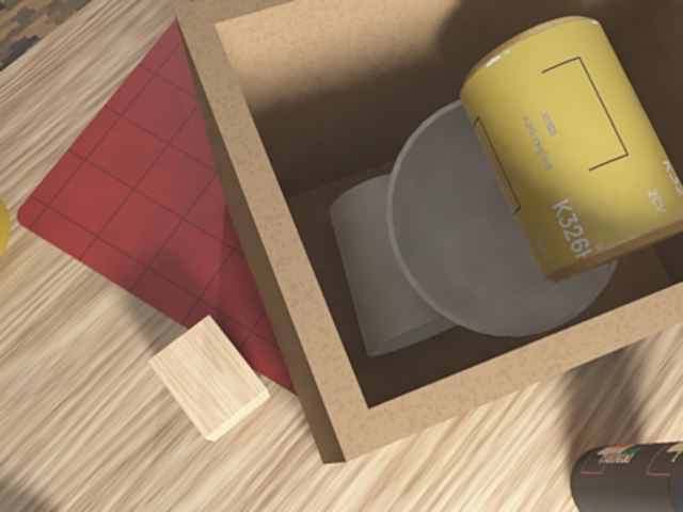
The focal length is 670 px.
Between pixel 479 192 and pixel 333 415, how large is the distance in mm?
217

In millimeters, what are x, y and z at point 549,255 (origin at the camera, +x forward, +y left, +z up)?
(308, -95, 0)

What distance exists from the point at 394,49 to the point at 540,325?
169mm

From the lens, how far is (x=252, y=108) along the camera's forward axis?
0.360m

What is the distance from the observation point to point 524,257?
41.1cm

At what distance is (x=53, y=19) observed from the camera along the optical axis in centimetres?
134.0

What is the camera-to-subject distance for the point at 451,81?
0.422m

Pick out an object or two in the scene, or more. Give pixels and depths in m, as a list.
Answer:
- block (209,379): 0.407 m
- can (572,148): 0.293 m

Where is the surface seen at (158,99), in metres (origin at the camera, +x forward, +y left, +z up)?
(0.517, 0.141, 0.121)

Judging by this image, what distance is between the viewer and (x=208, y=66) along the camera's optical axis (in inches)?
10.95

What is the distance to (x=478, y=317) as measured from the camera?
37.7 cm

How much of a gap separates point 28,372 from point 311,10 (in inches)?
12.24

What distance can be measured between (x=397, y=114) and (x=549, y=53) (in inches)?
5.84

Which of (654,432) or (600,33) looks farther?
(654,432)

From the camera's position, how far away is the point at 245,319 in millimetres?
470

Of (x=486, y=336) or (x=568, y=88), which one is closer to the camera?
(x=568, y=88)

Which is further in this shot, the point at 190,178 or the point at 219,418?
the point at 190,178

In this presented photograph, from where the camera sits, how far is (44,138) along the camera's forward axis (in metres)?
0.502
